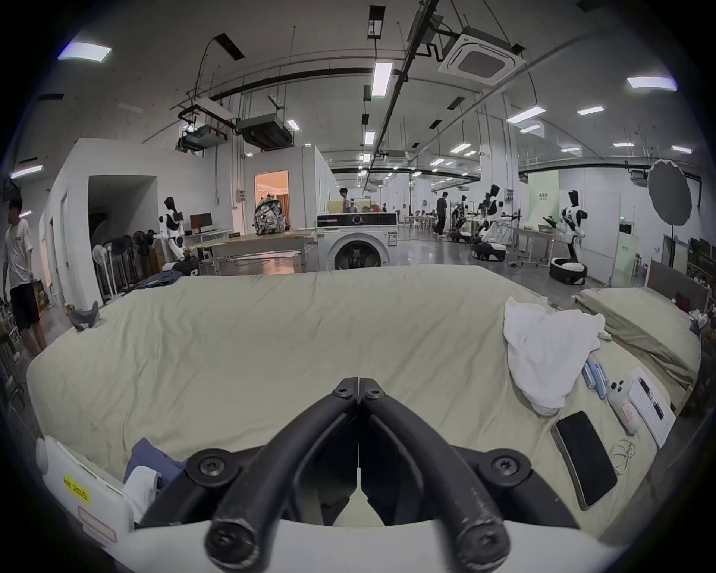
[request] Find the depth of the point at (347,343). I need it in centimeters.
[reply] 44.3
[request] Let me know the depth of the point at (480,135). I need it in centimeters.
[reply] 494.8
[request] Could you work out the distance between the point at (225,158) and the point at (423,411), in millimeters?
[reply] 7121
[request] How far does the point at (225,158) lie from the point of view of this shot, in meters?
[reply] 4.675
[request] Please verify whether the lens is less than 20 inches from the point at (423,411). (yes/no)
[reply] yes
